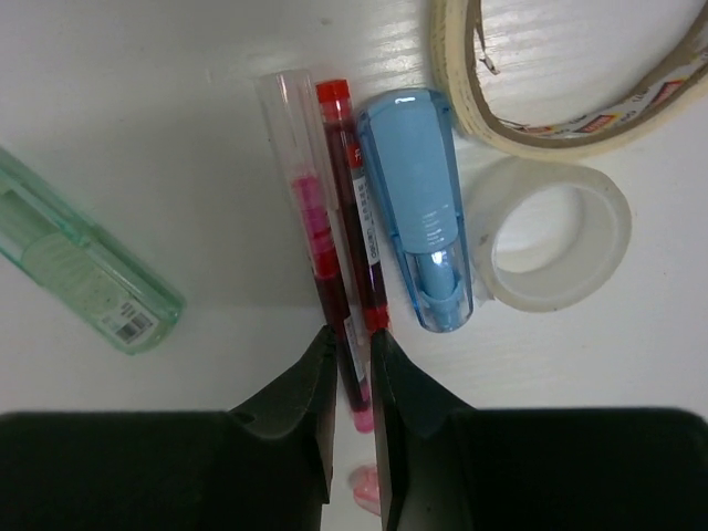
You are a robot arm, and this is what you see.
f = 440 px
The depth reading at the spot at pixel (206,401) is 18.0 cm.
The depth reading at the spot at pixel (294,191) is 14.2 cm.
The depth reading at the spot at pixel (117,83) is 12.6 cm.
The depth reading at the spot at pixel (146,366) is 17.1 cm.
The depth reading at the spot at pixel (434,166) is 13.3 cm.
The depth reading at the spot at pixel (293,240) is 15.2 cm.
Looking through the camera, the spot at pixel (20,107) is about 12.7 cm away.
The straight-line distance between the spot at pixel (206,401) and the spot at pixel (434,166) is 13.1 cm.
